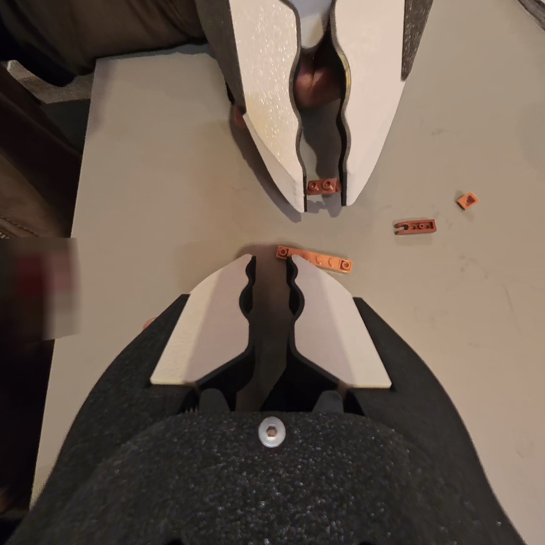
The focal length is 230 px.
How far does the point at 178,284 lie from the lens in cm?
15.9

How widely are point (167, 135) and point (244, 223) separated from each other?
104 mm

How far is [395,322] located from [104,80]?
31.4 cm

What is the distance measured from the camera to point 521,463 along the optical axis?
0.386 feet

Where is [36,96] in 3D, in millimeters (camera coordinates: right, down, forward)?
(-359, -268, 348)

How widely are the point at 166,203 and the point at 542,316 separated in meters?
0.251

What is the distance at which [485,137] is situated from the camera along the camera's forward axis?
15.7 centimetres

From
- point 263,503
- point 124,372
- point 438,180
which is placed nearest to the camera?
point 263,503

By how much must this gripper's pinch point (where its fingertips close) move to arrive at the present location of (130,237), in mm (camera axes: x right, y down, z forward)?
(-106, -18, 27)

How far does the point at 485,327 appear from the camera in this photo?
13.3cm

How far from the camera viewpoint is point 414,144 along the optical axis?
0.532 feet

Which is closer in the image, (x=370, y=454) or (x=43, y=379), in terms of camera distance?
(x=370, y=454)

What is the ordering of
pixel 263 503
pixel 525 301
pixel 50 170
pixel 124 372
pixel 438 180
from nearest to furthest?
pixel 263 503, pixel 124 372, pixel 525 301, pixel 438 180, pixel 50 170

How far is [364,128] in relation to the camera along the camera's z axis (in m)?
0.106

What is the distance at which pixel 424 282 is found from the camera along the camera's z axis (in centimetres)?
14.2

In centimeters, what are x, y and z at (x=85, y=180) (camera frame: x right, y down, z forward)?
(-15.3, -7.5, 18.7)

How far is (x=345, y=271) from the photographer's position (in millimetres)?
144

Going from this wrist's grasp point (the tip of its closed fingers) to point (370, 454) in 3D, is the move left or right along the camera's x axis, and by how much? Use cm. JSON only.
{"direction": "right", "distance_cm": 2.1}

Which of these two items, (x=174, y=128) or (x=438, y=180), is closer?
(x=438, y=180)

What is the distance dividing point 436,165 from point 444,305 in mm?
96

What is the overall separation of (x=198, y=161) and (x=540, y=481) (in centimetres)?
28.0

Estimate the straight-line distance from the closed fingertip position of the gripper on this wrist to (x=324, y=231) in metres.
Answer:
0.043

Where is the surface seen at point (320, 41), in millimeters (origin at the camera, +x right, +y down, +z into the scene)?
(26, -124, 122)

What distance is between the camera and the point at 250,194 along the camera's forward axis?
0.168m

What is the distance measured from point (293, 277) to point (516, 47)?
246 mm

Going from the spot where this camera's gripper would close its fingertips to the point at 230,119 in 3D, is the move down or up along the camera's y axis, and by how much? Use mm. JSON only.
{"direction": "up", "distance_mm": 115}

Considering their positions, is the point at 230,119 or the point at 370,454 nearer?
the point at 370,454
